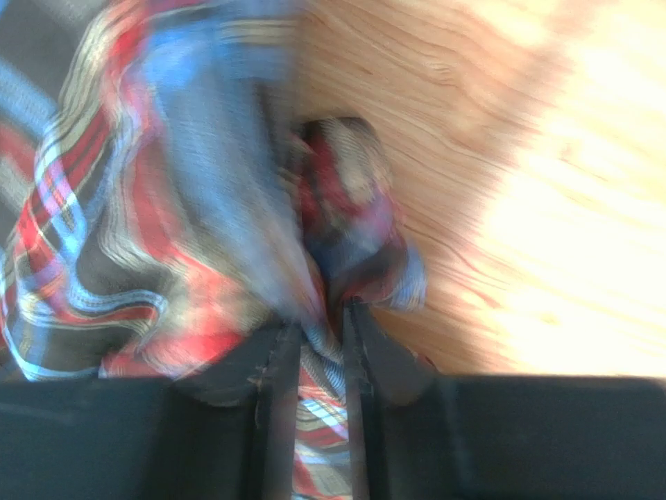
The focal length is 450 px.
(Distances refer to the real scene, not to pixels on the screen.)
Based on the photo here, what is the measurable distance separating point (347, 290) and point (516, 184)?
0.286 ft

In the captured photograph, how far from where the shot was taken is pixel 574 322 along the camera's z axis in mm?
211

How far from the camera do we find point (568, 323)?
0.695ft

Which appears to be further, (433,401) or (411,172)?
(411,172)

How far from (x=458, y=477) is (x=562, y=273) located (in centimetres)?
19.3

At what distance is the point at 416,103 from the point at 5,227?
24.9 cm

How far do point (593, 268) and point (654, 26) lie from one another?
0.310 ft

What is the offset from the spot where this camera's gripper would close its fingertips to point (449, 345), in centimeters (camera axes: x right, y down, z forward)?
(6.5, 3.4, 8.7)

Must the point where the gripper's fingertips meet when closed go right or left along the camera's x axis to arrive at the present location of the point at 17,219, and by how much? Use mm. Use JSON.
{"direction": "left", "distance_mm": 181}

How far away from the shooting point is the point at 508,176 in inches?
7.11

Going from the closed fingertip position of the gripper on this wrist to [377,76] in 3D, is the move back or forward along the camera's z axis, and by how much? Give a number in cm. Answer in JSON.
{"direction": "forward", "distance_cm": 2.2}

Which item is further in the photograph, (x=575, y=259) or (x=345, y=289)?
(x=575, y=259)

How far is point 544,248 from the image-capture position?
0.638 ft

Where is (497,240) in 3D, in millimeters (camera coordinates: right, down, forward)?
(72, -4, 197)

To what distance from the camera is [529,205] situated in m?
0.185

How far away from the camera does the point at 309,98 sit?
18.2 centimetres

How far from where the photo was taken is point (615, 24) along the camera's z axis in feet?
0.478

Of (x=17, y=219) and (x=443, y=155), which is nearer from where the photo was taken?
(x=443, y=155)

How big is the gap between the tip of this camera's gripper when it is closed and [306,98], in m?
0.086

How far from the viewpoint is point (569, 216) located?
0.183 metres

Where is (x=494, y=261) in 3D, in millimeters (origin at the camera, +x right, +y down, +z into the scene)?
(73, 5, 203)

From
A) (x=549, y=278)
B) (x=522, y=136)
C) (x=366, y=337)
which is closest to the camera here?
(x=366, y=337)

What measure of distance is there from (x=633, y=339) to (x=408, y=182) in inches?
5.06

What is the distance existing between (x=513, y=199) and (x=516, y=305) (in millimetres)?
56

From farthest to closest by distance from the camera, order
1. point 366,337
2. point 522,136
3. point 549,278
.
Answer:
point 549,278 → point 522,136 → point 366,337

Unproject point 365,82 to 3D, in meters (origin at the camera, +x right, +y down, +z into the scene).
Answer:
(0.013, -0.065, 0.174)

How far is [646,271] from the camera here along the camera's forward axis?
0.620 feet
